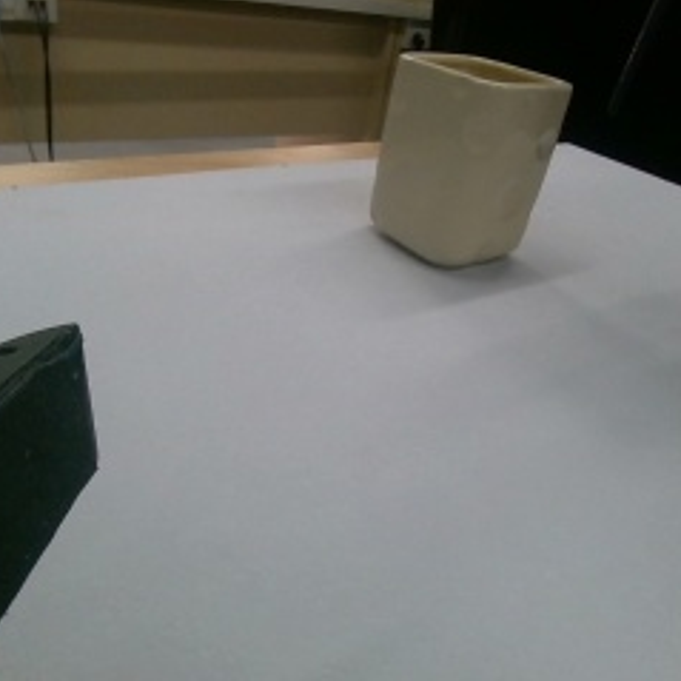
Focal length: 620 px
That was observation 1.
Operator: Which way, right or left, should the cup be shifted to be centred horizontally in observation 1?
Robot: left
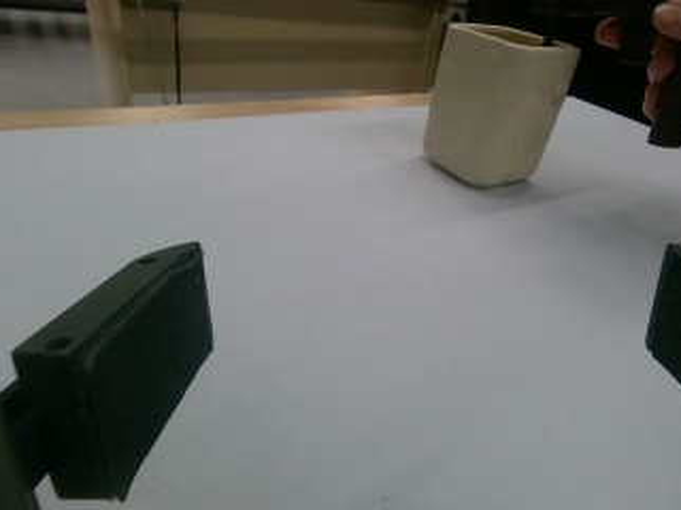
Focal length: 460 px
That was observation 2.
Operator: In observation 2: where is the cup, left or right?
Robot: right
